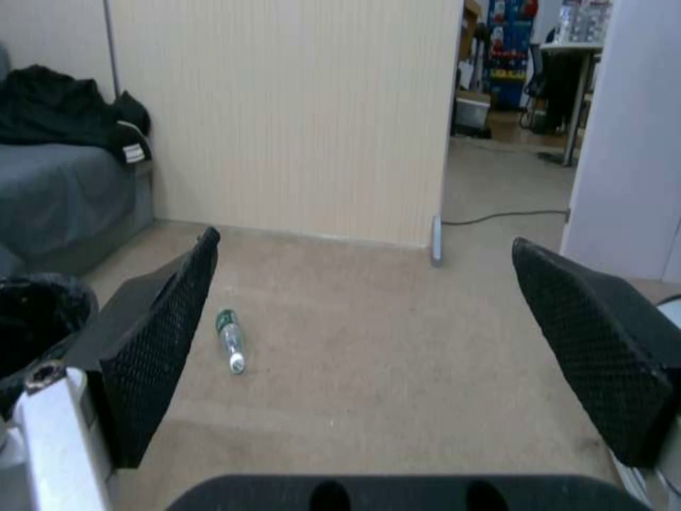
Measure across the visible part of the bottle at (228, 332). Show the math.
Actual size ≈ 14.6 cm
Opposite edges: (222, 310), (241, 371)
Apparent size = sqrt((241 - 222)^2 + (371 - 310)^2) = 64 px
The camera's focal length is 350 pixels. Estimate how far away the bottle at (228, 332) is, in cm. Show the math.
Distance = focal length * actual size / apparent size = 350 * 14.6 / 64 = 79.8 cm
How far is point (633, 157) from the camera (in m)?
1.166
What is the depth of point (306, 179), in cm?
141.6
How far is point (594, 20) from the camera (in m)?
2.846
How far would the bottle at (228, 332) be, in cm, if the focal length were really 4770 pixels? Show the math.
Distance = focal length * actual size / apparent size = 4770 * 14.6 / 64 = 1088.2 cm
